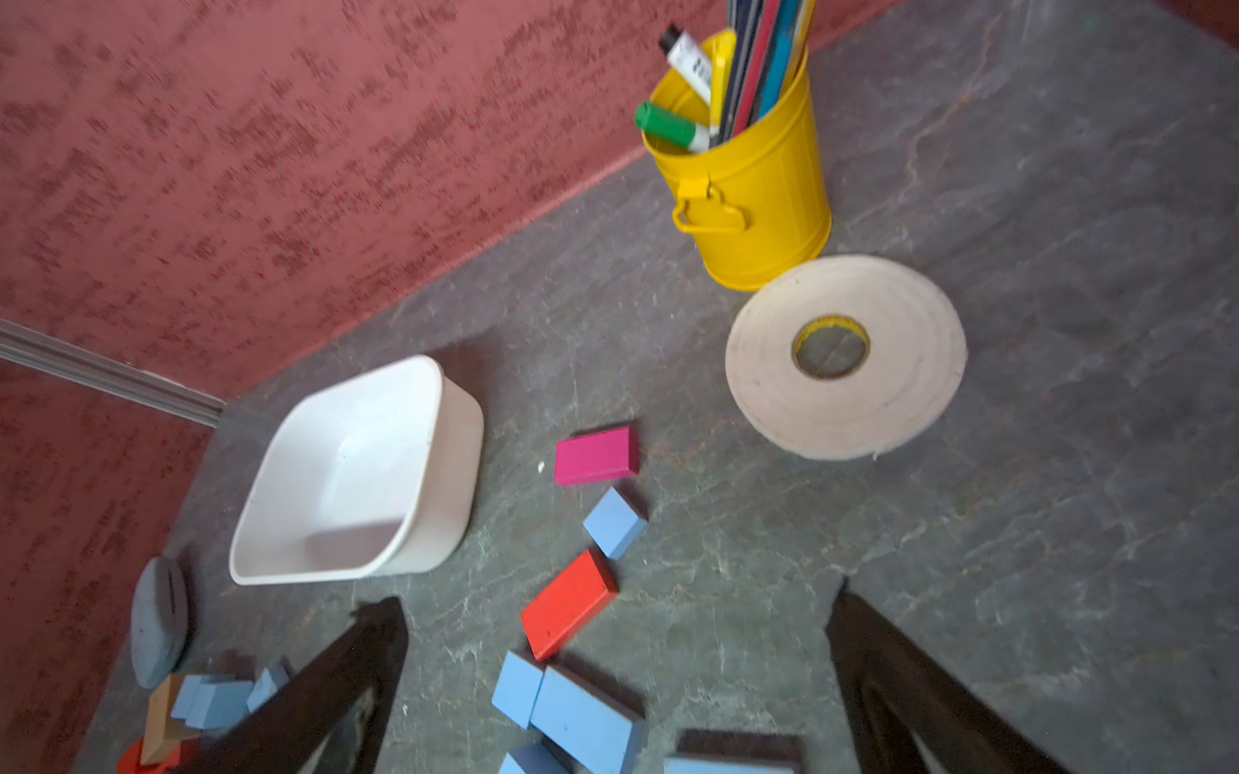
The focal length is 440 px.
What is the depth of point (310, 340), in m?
0.662
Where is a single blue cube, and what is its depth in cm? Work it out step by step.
Pixel: (615, 522)
Edges: (597, 545), (630, 504)
Apparent size = sqrt((630 - 597)^2 + (545 - 504)^2) = 53 px
True size: about 3.2 cm
Distance = focal length * true size / apparent size = 440 * 3.2 / 53 = 26.6 cm
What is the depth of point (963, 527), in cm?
20.1
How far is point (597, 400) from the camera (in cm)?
34.0
